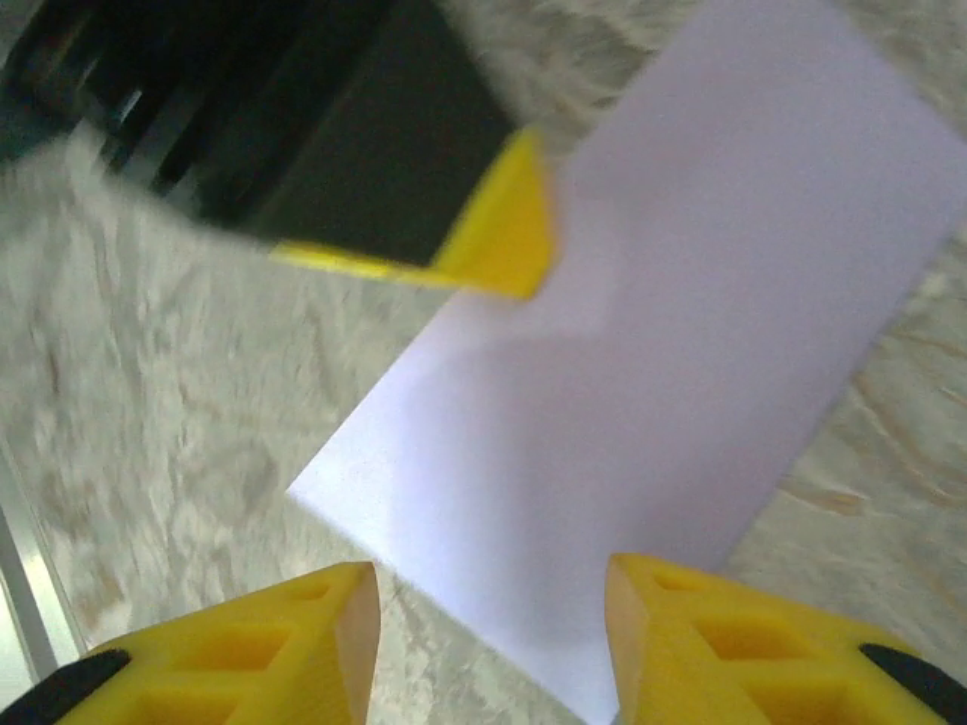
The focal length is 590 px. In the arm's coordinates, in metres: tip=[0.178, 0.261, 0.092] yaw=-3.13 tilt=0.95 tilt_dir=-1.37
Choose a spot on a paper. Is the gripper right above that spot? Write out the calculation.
Paper: at (766, 192)
Where the gripper would land: (554, 616)
Gap right in the image ≈ 0.070 m
Gap up in the image ≈ 0.105 m
Image right, in the arm's axes = (cos(yaw), sin(yaw)) = (cos(-3.13), sin(-3.13)) = (-1.000, -0.012)
Image up, in the arm's axes = (-sin(yaw), cos(yaw)) = (0.012, -1.000)
Move = gap right * image right + gap up * image up = 0.070 * (-1.000, -0.012) + 0.105 * (0.012, -1.000) = (-0.069, -0.106) m
Goal = tip + move = (0.178, 0.261) + (-0.069, -0.106) = (0.109, 0.155) m
Length of the move = sqrt((-0.069)^2 + (-0.106)^2) = 0.126 m
Lined up (within 0.02 m)? 0.126 >= 0.02, so no
